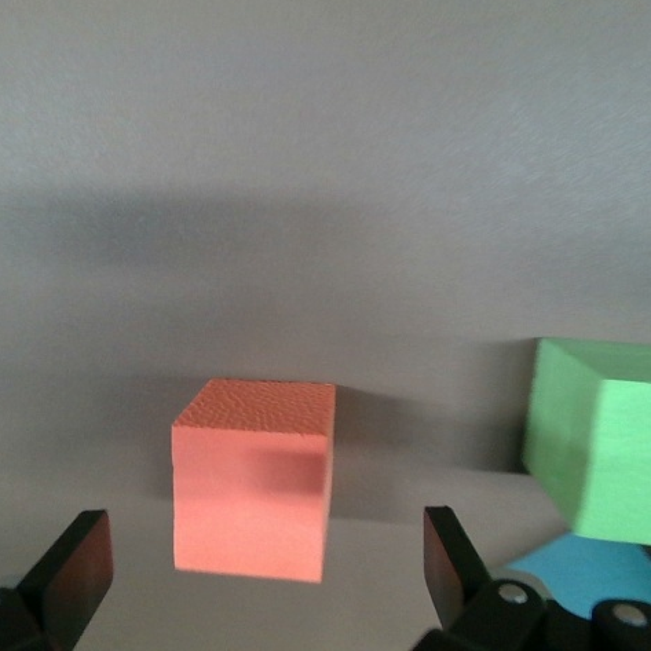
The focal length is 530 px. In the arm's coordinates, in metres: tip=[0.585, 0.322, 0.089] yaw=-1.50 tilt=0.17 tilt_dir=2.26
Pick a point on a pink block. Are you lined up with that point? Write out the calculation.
Pink block: pixel (252, 441)
Going straight down, the gripper lands at: (280, 480)
Gap right in the picture: about -0.009 m
Gap up in the picture: about 0.014 m
Picture right, in the arm's axes = (cos(yaw), sin(yaw)) = (cos(-1.50), sin(-1.50)) = (0.071, -0.997)
Picture up, in the arm's axes = (-sin(yaw), cos(yaw)) = (0.997, 0.071)
Move = gap right * picture right + gap up * picture up = -0.009 * (0.071, -0.997) + 0.014 * (0.997, 0.071) = (0.013, 0.010) m
New position = tip + move = (0.585, 0.322) + (0.013, 0.010) = (0.598, 0.332) m
Distance to move = sqrt(0.013^2 + 0.010^2) = 0.016 m
Lined up (within 0.02 m)? 0.016 < 0.02, so yes
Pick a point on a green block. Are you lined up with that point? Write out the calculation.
Green block: pixel (632, 447)
Going straight down, the gripper lands at: (280, 480)
Gap right in the picture: about 0.119 m
Gap up in the picture: about 0.013 m
Picture right, in the arm's axes = (cos(yaw), sin(yaw)) = (cos(-1.50), sin(-1.50)) = (0.071, -0.997)
Picture up, in the arm's axes = (-sin(yaw), cos(yaw)) = (0.997, 0.071)
Move = gap right * picture right + gap up * picture up = 0.119 * (0.071, -0.997) + 0.013 * (0.997, 0.071) = (0.021, -0.118) m
New position = tip + move = (0.585, 0.322) + (0.021, -0.118) = (0.606, 0.204) m
Distance to move = sqrt(0.021^2 + (-0.118)^2) = 0.120 m
Lined up (within 0.02 m)? 0.120 >= 0.02, so no
